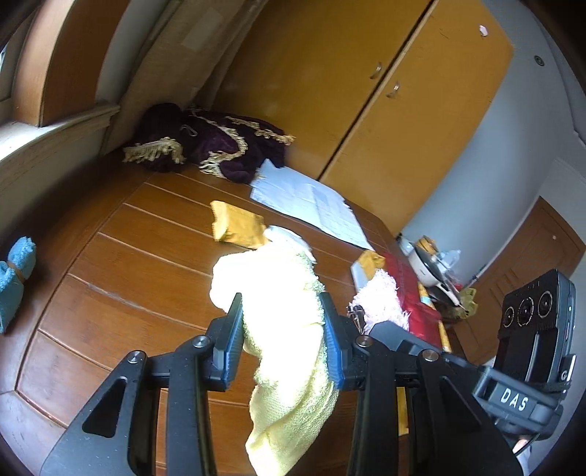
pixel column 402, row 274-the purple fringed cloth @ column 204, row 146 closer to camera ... pixel column 402, row 274
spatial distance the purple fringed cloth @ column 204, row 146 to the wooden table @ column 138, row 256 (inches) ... 11
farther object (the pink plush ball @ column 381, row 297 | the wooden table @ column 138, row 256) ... wooden table
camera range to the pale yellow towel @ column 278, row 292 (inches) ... 4
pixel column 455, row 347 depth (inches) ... 73
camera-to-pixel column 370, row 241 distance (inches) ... 22
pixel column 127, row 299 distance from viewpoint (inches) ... 6
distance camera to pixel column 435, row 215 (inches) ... 58
